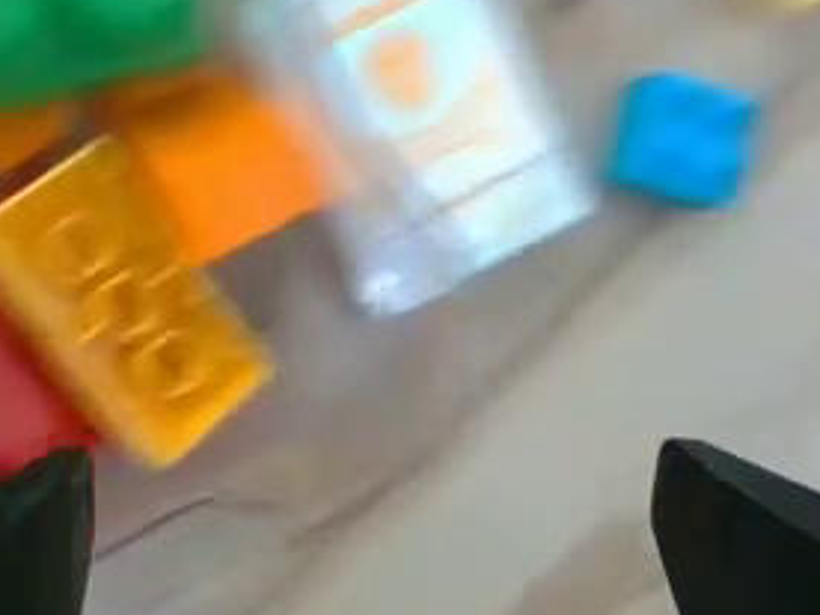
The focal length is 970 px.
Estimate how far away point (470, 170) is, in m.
0.26
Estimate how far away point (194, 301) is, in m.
0.21
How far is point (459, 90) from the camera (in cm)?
25.5
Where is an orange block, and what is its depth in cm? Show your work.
Location: (215, 144)
Endpoints: (154, 187), (283, 107)
Size in the image = √((283 − 154)² + (187 − 107)²) = 152 px
Real size ≈ 3.4 cm
Distance from the camera = focal length × real size ÷ size in the image = 970 × 3.4 ÷ 152 = 21.7 cm
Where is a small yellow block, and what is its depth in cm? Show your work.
Location: (144, 337)
Endpoints: (32, 185), (207, 436)
Size in the image = √((207 − 32)² + (436 − 185)²) = 306 px
Real size ≈ 6.4 cm
Distance from the camera = focal length × real size ÷ size in the image = 970 × 6.4 ÷ 306 = 20.3 cm
